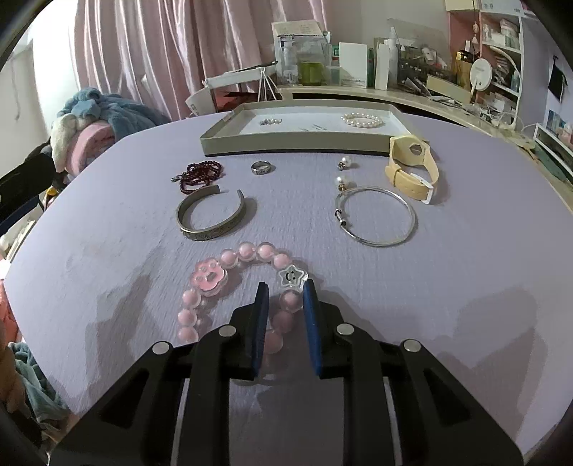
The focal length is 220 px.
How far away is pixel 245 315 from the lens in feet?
0.29

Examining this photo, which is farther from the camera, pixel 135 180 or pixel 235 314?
pixel 135 180

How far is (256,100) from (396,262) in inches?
35.14

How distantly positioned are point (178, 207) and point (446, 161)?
335 millimetres

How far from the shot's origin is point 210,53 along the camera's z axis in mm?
789

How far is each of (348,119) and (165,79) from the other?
1129 millimetres

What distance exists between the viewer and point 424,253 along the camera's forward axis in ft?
0.46

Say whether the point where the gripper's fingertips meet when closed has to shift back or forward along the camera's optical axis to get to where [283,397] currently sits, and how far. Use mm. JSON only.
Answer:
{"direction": "back", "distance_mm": 41}

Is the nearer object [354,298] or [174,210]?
[354,298]

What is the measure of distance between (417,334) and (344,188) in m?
0.14

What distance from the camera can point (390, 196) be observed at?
0.19 meters

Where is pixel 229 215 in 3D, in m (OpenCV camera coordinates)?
(-0.049, -0.015, 0.187)

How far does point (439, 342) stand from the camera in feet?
0.31

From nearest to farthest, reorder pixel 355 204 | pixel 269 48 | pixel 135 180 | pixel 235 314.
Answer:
pixel 235 314 < pixel 355 204 < pixel 135 180 < pixel 269 48

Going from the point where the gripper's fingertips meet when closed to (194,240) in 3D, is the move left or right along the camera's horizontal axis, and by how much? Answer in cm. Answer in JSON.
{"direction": "left", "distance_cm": 7.6}

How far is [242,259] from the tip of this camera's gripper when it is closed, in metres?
0.04

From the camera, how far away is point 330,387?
90 mm

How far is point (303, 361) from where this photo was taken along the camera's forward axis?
4.00 inches

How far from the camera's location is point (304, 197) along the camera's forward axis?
195 millimetres

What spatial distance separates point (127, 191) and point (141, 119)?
960 millimetres

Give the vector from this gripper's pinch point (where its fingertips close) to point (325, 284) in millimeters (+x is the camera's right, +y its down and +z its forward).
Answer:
(23, -5, 4)

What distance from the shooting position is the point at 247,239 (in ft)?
0.55

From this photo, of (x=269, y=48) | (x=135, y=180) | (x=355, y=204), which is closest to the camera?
(x=355, y=204)

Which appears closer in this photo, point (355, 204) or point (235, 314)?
point (235, 314)

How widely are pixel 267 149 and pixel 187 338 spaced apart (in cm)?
22.6

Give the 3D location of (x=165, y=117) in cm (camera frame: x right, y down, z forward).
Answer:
(-70.4, -67.7, 102.3)

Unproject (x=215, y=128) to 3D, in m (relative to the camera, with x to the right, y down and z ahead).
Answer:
(-0.107, -0.159, 0.298)
